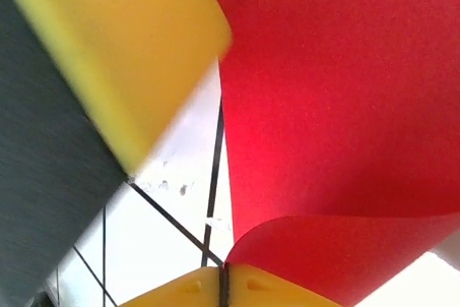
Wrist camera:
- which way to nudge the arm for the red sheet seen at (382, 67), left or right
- To bring the tool in line with the red sheet, nudge it right.
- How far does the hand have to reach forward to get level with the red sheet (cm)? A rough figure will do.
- The gripper's remaining advance to be level with the red sheet is 3 centimetres.
